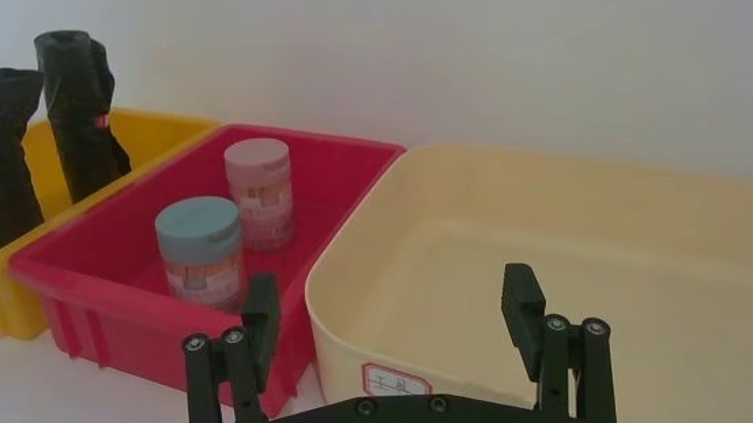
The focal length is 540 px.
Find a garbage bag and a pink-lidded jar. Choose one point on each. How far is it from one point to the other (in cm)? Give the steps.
Garbage bag: at (72, 59), depth ~ 40.7 cm
Pink-lidded jar: at (256, 163), depth ~ 39.0 cm
Gap in the image plane ~ 16.6 cm
Depth gap = 40.7 - 39.0 = 1.7 cm
Straight-line distance = sqrt(gap in the image plane**2 + depth gap**2) = sqrt(16.6**2 + 1.7**2) = 16.7 cm
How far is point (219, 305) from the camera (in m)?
0.325
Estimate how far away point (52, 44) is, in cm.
40.4
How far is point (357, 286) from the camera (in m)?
0.347
